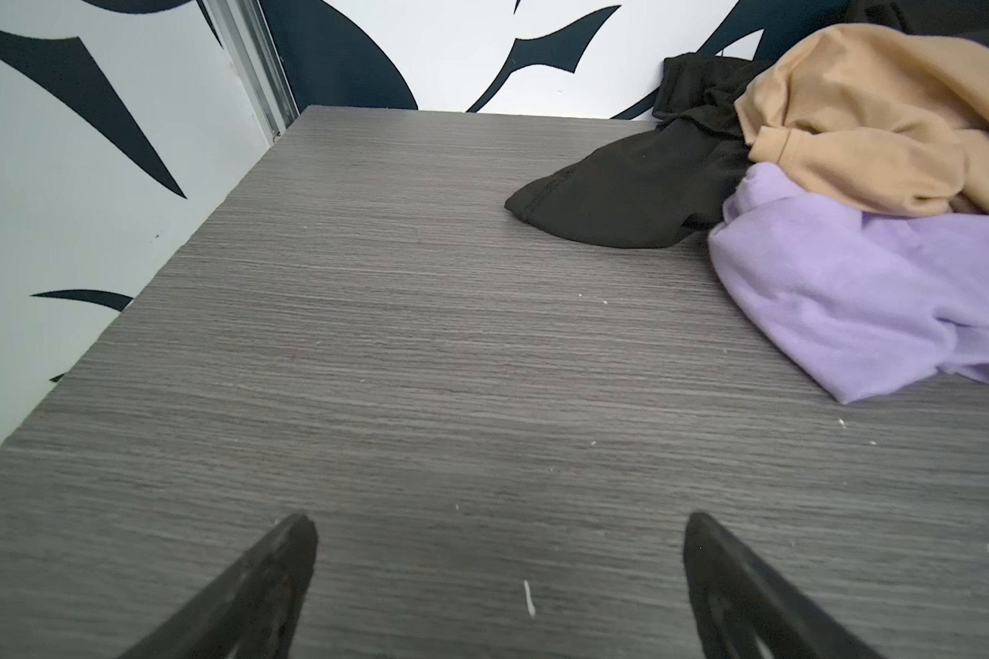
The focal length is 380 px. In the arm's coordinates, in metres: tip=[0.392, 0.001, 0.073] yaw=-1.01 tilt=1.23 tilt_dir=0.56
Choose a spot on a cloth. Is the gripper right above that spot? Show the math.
Cloth: at (883, 298)
Spot straight below the gripper: (491, 595)
Gap right in the picture ≈ 0.184 m
Gap up in the picture ≈ 0.098 m
Picture right, in the arm's axes = (cos(yaw), sin(yaw)) = (cos(-1.01), sin(-1.01)) = (0.532, -0.847)
Picture up, in the arm's axes = (-sin(yaw), cos(yaw)) = (0.847, 0.532)
Move = gap right × picture right + gap up × picture up = 0.184 × (0.532, -0.847) + 0.098 × (0.847, 0.532) = (0.181, -0.104) m
New position = tip + move = (0.392, 0.001) + (0.181, -0.104) = (0.573, -0.103) m
Length of the move = √(0.181² + (-0.104)²) = 0.209 m
Lined up (within 0.02 m)? 0.209 ≥ 0.02, so no
